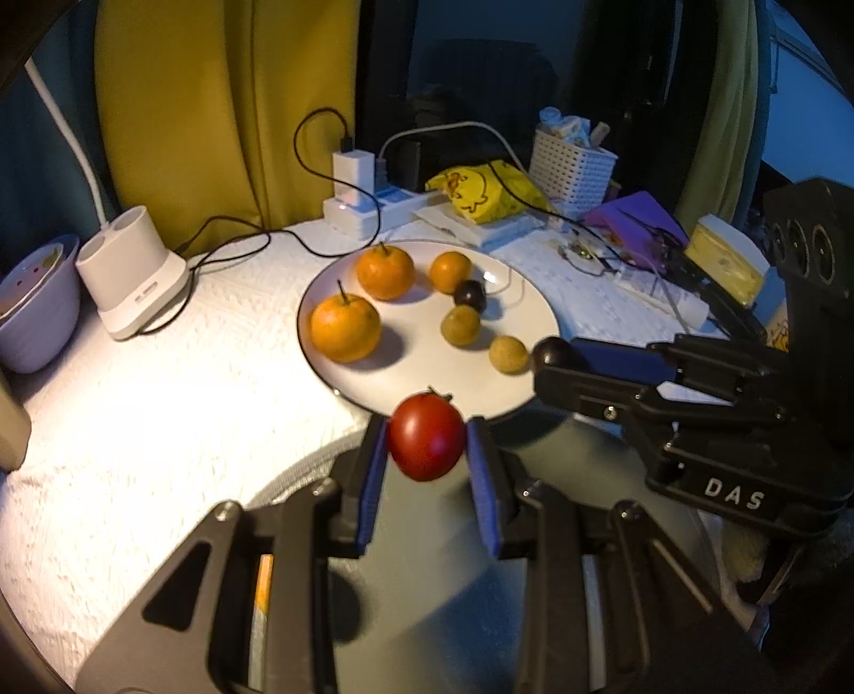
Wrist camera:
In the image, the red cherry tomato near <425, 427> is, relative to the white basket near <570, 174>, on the left.
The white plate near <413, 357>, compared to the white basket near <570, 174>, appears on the left side in the image.
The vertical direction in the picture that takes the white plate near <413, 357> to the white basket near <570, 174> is up.
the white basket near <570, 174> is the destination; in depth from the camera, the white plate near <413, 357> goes farther
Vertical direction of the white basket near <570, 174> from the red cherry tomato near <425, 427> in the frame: up
